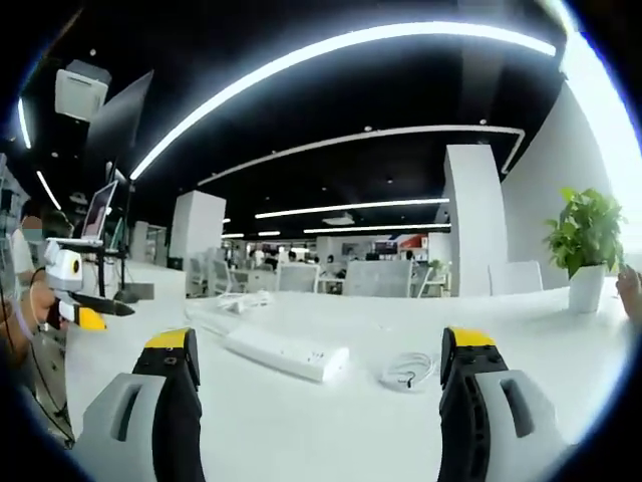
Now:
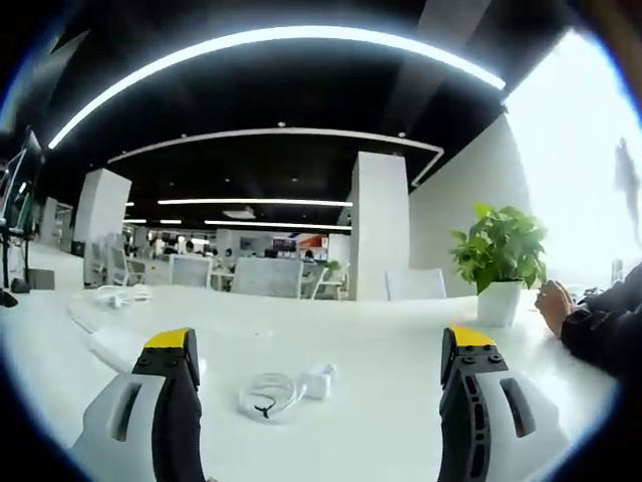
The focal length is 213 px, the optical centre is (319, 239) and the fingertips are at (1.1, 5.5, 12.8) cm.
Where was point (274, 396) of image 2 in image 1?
[413, 371]
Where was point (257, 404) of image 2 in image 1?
[398, 378]
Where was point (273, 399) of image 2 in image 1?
[412, 373]
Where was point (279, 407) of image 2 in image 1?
[418, 378]
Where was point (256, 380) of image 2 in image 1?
[396, 359]
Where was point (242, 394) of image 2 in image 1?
[385, 371]
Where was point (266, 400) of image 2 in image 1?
[406, 374]
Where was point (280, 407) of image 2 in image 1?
[419, 378]
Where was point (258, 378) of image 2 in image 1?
[399, 357]
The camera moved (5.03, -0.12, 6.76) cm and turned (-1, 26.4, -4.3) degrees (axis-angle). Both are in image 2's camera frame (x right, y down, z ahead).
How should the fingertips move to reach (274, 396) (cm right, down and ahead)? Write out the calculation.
Match in image 1: (413, 371)
Lens distortion: too large to triangulate
Depth by eye ≈ 19.1 cm
Right of the camera ≈ -5.2 cm
Down from the camera ≈ 17.9 cm
Offset = (right, down, depth) − fingertips = (-5.2, 17.9, 19.1) − (1.1, 5.5, 12.8) = (-6.3, 12.4, 6.3) cm
Between the fingers? no
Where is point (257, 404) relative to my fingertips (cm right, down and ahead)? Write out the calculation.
Match in image 1: (398, 378)
Lens distortion: too large to triangulate
Depth by eye ≈ 17.6 cm
Right of the camera ≈ -6.9 cm
Down from the camera ≈ 18.2 cm
Offset = (right, down, depth) − fingertips = (-6.9, 18.2, 17.6) − (1.1, 5.5, 12.8) = (-8.0, 12.7, 4.8) cm
Between the fingers? no
